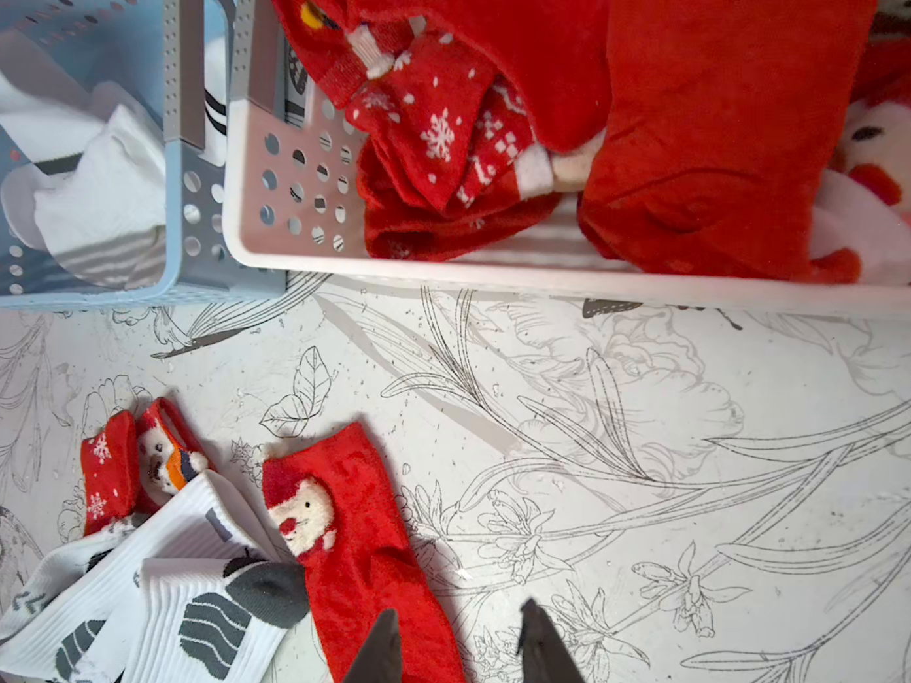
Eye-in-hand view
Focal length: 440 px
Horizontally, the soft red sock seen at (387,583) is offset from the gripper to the left.
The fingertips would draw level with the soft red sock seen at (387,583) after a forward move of 11.0 cm.
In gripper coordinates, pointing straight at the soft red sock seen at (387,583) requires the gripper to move down.
